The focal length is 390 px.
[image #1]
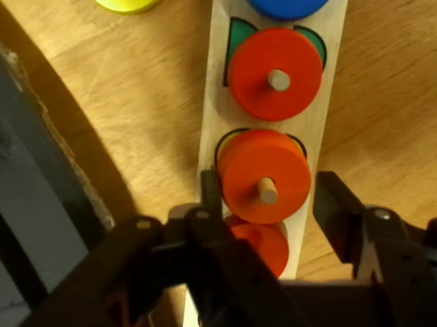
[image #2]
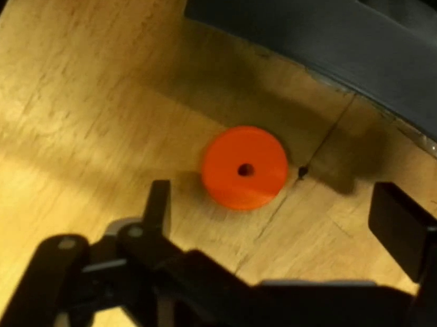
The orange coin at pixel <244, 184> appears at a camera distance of seven inches.
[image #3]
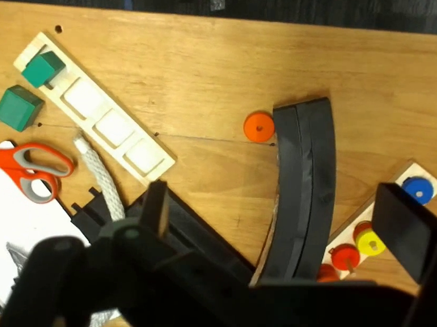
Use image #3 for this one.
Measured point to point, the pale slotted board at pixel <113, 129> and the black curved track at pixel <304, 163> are nine inches apart.
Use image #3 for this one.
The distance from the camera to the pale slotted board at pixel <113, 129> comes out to nineteen inches.
